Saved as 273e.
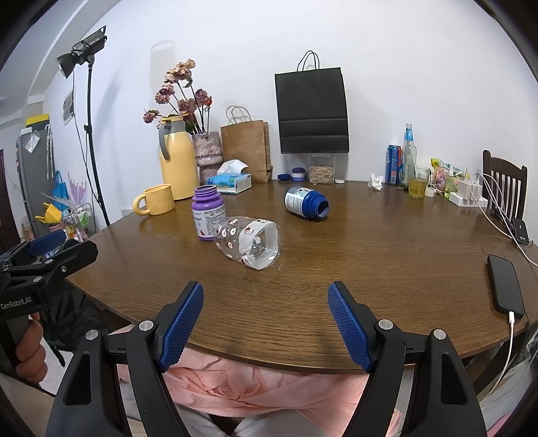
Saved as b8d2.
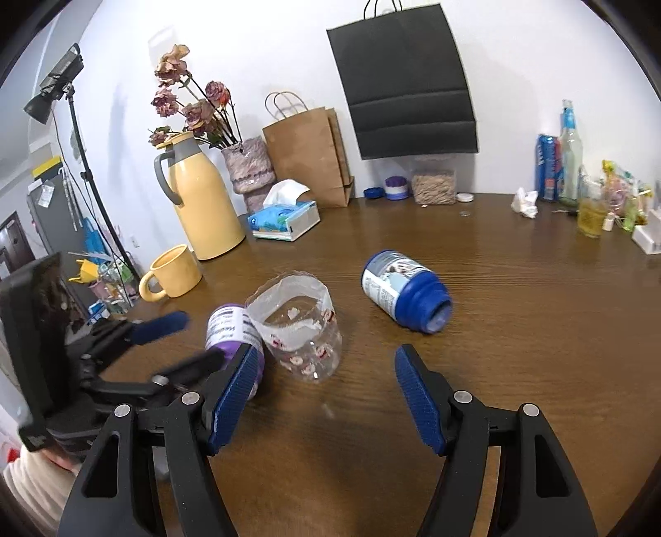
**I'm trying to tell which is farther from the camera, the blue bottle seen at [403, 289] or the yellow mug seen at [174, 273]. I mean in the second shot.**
the yellow mug

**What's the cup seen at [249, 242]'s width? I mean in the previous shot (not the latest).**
0.068 m

